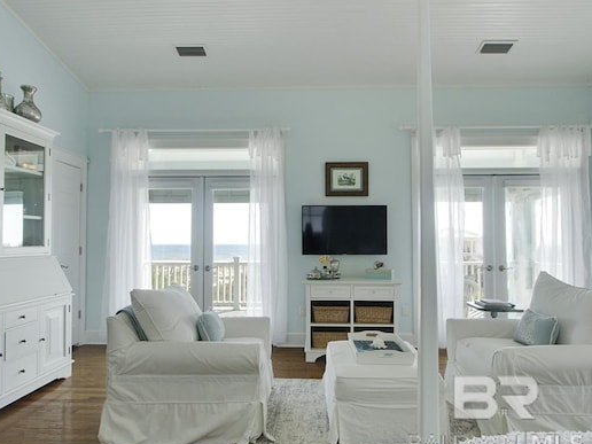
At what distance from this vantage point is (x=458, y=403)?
271 cm

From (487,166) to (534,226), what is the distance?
83 centimetres

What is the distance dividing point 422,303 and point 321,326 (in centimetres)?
284

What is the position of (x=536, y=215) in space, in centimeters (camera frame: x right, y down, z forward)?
(266, -7, 471)

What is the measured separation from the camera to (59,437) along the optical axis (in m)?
2.38

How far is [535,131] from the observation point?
185 inches

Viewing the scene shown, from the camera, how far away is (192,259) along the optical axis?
4740 millimetres

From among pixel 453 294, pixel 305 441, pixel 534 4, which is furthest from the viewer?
pixel 453 294

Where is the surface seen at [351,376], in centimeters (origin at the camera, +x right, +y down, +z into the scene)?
(30, 85, 229)

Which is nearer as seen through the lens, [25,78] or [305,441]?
[305,441]

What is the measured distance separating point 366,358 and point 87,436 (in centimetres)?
171

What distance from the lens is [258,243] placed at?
4567 mm

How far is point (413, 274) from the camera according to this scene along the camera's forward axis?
184 inches

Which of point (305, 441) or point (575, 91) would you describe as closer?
point (305, 441)

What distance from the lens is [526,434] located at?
1068 mm

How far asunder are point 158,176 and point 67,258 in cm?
132

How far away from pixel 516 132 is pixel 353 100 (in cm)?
183

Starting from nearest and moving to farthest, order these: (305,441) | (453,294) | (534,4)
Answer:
1. (305,441)
2. (534,4)
3. (453,294)

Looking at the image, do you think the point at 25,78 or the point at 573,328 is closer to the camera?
the point at 573,328

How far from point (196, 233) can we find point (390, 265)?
7.29 feet

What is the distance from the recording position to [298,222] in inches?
185

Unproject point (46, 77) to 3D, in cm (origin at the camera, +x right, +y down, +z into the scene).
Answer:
(-241, -139, 396)

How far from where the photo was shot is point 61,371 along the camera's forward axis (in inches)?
133
